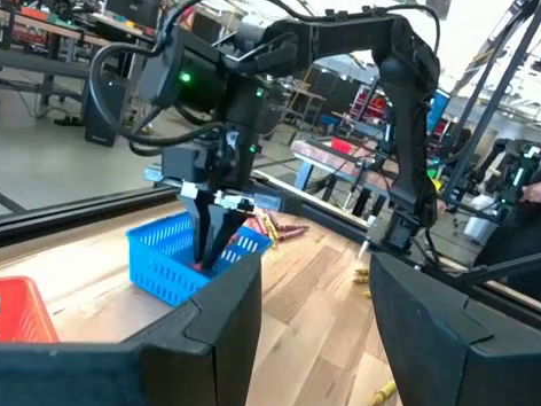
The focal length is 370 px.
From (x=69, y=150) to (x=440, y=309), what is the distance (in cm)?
343.2

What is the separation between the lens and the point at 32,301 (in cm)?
25.5

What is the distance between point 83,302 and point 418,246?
0.610m

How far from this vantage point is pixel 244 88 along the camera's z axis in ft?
1.287

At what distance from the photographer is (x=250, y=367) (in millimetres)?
87

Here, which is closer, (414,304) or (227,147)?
(414,304)

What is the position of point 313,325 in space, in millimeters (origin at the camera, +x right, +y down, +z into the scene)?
(51, 144, 433)

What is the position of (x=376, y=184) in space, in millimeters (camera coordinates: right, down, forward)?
(515, -91, 1780)

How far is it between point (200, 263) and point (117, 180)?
104.82 inches

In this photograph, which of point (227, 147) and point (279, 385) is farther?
point (227, 147)

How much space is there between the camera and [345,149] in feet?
6.649

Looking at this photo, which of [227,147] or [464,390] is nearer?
[464,390]

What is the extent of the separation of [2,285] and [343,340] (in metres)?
0.331

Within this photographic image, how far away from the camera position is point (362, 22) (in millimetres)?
445

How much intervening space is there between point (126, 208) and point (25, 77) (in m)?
3.938

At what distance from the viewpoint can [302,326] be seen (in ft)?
1.387

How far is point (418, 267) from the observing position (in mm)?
704

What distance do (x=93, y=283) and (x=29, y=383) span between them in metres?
0.377

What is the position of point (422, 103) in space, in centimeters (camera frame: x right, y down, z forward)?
(23.3, -15.2, 55.9)

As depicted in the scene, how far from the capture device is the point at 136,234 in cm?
38.6

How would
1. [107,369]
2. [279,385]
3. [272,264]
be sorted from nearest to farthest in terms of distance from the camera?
[107,369] → [279,385] → [272,264]

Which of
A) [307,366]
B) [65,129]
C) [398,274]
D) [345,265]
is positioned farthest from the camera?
[65,129]

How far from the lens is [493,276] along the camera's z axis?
2.209 feet
